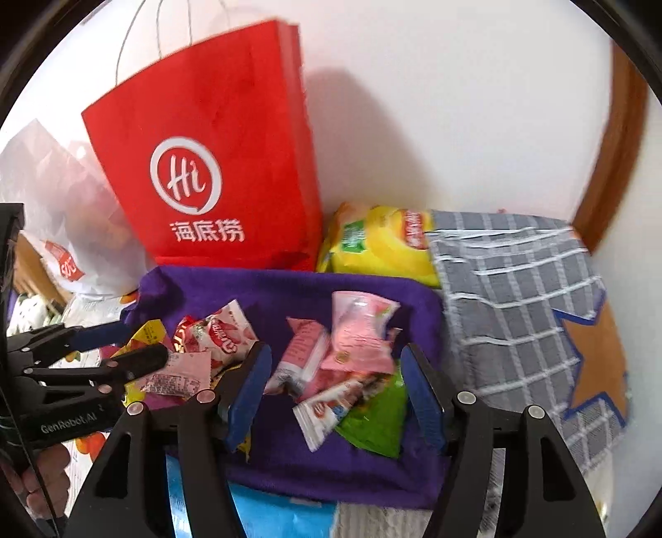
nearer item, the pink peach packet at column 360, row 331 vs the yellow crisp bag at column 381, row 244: The pink peach packet.
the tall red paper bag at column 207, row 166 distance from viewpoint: 0.181 metres.
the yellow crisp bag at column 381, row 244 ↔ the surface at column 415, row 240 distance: 0.043 metres.
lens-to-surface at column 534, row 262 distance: 0.244 metres.
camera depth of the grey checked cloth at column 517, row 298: 0.235 metres.
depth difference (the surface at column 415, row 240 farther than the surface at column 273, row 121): 0.134 metres.
